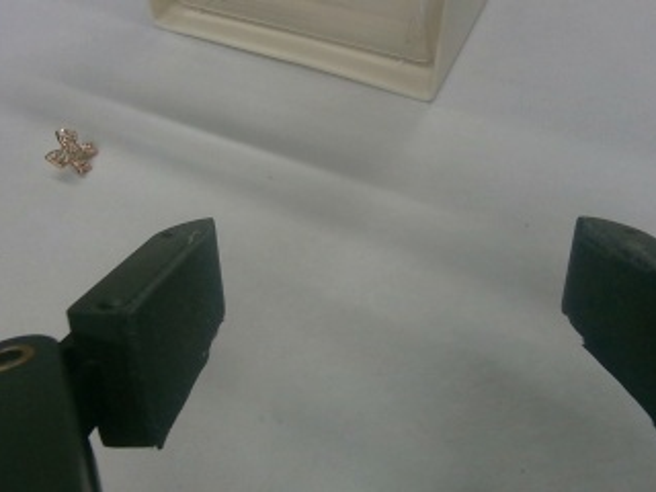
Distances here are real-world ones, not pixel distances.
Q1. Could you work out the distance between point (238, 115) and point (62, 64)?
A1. 3.6 in.

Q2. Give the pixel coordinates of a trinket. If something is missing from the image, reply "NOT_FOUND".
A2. (72, 152)

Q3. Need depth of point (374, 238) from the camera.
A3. 5.7 in.

